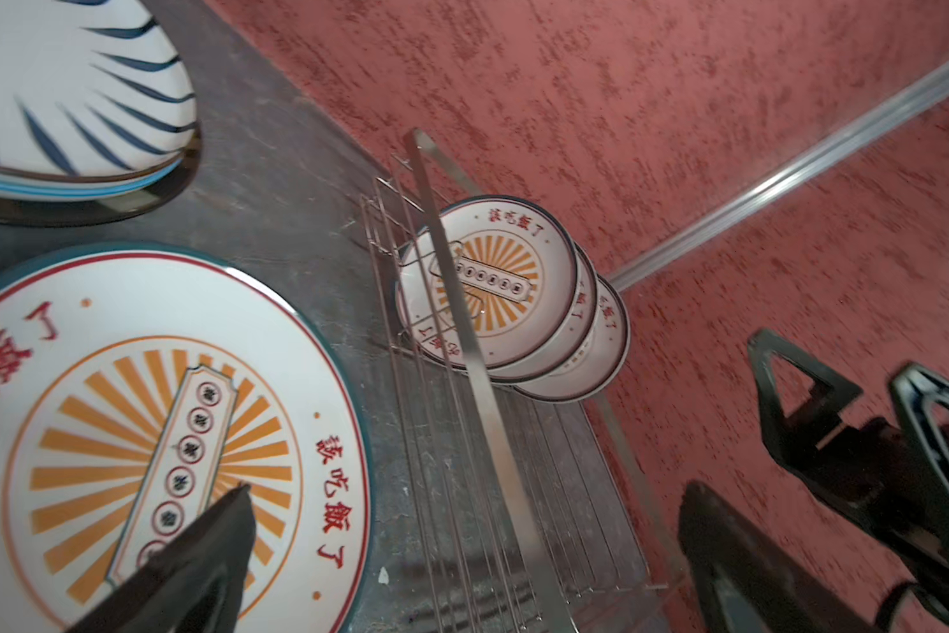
In the gripper's forward direction, the gap from the tips to the plate near 129,383 measures 8.8 centimeters.
To line up with the plate near 129,383, the gripper must shift left.
